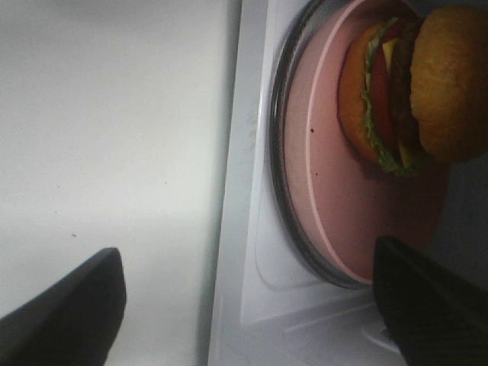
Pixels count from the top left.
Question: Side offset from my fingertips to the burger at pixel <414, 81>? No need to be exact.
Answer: Close to 4 inches to the right.

